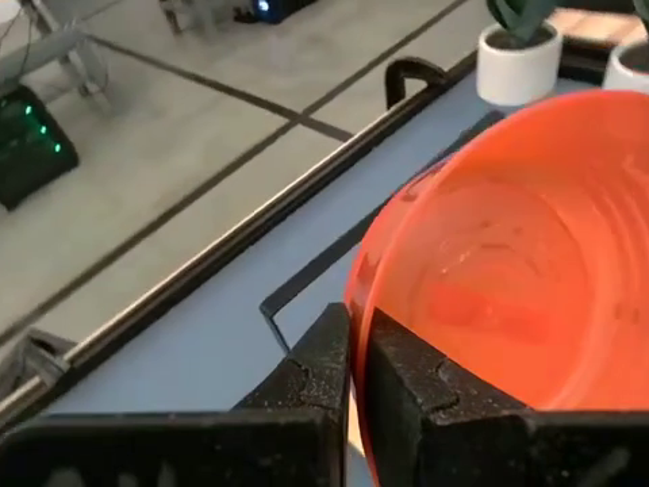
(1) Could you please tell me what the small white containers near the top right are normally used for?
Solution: They are normally used for holding plants.
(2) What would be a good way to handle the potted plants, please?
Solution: Hold the pot and keep it upright
(3) Looking at this photo, what's the depth of the red bowl at 552,257? Answer in millimetres. Answer in a sentence.
Solution: It's about 151 millimeters away.
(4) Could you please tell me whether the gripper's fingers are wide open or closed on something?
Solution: Closed on something
(5) How far is the spot at 350,298 from me, looking through this camera? Answer in millimetres. Tell me briefly.
Solution: 108 millimeters or so.
